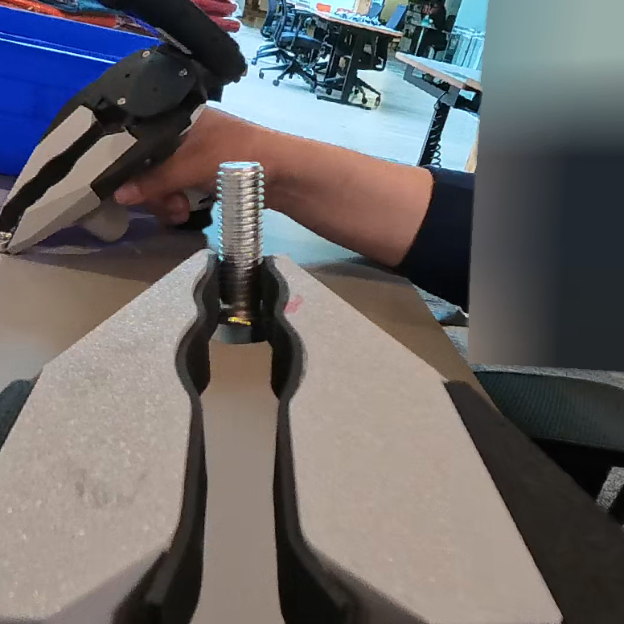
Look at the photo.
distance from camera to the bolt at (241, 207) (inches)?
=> ~5.2 inches
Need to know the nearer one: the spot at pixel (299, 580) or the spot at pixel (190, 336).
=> The spot at pixel (299, 580)
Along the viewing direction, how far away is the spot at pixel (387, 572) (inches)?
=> ~2.7 inches
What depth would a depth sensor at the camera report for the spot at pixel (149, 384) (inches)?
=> ~3.6 inches
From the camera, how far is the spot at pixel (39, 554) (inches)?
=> ~2.6 inches
